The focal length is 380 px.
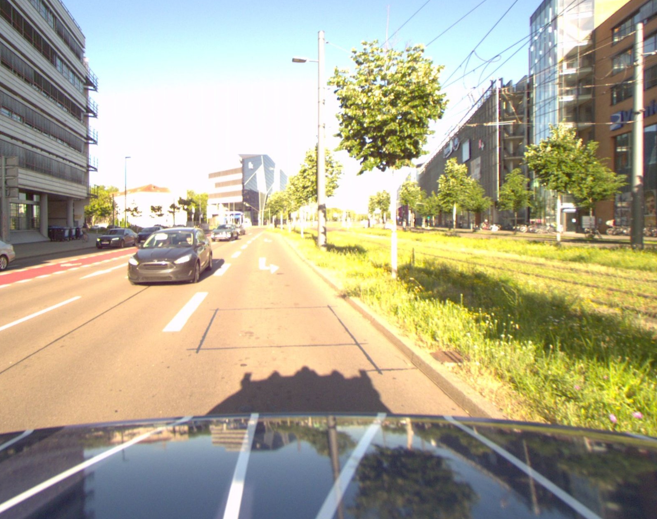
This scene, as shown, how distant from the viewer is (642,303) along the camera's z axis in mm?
9121

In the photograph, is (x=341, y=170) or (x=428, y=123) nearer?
(x=428, y=123)

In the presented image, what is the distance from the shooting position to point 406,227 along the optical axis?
47.3 meters

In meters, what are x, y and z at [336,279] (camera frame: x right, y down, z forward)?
(0.08, 0.48, 10.06)

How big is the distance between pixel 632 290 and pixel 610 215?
140ft

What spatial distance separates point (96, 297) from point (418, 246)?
68.4 feet

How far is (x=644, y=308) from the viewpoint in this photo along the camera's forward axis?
8.96 m

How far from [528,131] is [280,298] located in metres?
64.7

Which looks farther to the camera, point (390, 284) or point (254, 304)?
point (390, 284)

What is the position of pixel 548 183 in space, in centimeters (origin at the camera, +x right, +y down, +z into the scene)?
(1108, -410, 2207)

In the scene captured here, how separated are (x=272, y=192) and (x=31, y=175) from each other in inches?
1657

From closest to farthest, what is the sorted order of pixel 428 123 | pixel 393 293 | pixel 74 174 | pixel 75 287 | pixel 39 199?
pixel 393 293 → pixel 428 123 → pixel 75 287 → pixel 39 199 → pixel 74 174

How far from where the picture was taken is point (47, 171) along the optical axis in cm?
2687

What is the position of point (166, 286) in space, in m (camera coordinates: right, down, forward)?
(-3.95, 0.67, 8.57)

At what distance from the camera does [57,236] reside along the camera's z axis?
94.3 ft

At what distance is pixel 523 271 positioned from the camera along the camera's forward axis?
1468 cm

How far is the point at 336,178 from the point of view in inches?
776

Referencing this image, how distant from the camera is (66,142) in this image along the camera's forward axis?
3078 centimetres

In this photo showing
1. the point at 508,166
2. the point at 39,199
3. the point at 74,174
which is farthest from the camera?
the point at 508,166

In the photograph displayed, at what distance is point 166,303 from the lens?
7583mm

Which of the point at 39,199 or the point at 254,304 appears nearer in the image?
the point at 254,304

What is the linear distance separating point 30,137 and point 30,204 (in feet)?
18.6

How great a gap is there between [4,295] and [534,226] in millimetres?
58682
